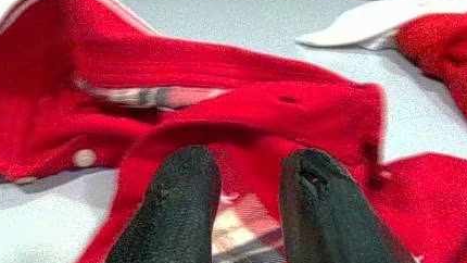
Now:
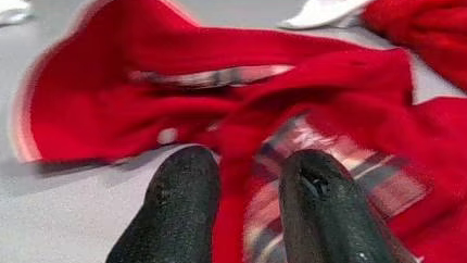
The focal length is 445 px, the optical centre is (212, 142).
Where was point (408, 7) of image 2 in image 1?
[446, 31]
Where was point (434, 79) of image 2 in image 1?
[457, 128]
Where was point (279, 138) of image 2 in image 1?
hidden
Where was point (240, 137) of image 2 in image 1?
[142, 174]
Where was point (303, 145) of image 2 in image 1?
hidden
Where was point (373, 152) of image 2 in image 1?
[277, 225]
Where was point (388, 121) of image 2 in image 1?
hidden
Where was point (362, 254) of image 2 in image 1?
on the gripper
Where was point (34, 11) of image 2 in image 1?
hidden
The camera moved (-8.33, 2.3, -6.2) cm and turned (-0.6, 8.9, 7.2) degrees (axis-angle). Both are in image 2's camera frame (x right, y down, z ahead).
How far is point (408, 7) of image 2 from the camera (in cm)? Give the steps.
Same point in image 1: (446, 31)
Lens distortion: small
Without the rotation = (446, 31) rotated by (0.6, -8.9, -7.2) degrees = (350, 11)
Parallax in x = 350 - 408 = -58 px
Pixels from centre = 350 - 212 = 138 px
Depth = (focal length * move right - pixels from centre * move ahead) / parallax = (445 * (-8.33) - 138 * (-6.2)) / (-58) = (-3706.85 - (-855.6)) / (-58) = -2851.25 / (-58) = 49.2 cm
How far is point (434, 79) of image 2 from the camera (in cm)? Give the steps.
Same point in image 1: (457, 128)
Lens distortion: small
Without the rotation = (457, 128) rotated by (0.6, -8.9, -7.2) degrees = (370, 100)
Parallax in x = 370 - 434 = -64 px
Pixels from centre = 370 - 212 = 158 px
Depth = (focal length * move right - pixels from centre * move ahead) / parallax = (445 * (-8.33) - 158 * (-6.2)) / (-64) = (-3706.85 - (-979.6)) / (-64) = -2727.25 / (-64) = 42.6 cm
